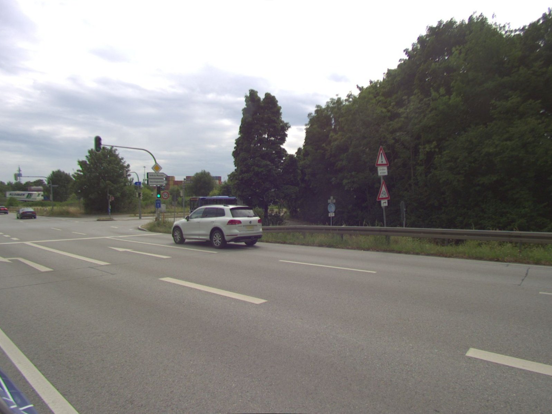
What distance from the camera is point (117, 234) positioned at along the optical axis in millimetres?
23097

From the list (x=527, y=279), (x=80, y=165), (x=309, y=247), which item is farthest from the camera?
(x=80, y=165)

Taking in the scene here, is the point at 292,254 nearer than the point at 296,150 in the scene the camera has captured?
Yes

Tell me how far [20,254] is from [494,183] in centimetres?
2210

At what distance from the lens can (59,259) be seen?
1065 cm

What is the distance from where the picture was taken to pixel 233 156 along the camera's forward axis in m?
29.6

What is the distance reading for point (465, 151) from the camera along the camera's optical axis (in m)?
19.7

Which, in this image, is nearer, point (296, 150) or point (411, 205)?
point (411, 205)

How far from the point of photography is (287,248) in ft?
45.0

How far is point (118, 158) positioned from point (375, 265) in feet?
177

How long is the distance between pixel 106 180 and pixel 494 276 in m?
55.1

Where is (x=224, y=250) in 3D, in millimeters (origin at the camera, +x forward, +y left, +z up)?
(12836, 1912, -1600)

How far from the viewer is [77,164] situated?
54093 millimetres

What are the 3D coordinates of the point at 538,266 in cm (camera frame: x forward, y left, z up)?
(866, -651, -145)

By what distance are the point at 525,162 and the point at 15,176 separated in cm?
5943

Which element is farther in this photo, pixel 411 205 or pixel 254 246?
pixel 411 205

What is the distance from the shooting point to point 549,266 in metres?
8.60

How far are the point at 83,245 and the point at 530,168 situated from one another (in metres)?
22.8

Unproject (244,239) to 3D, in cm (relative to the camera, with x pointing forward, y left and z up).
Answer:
(1233, 113, -113)

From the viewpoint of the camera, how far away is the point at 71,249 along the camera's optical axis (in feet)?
44.4

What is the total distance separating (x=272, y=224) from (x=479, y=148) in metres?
13.9

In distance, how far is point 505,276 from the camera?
24.8 feet

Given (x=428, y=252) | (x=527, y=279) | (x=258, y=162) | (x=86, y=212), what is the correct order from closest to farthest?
(x=527, y=279) < (x=428, y=252) < (x=258, y=162) < (x=86, y=212)
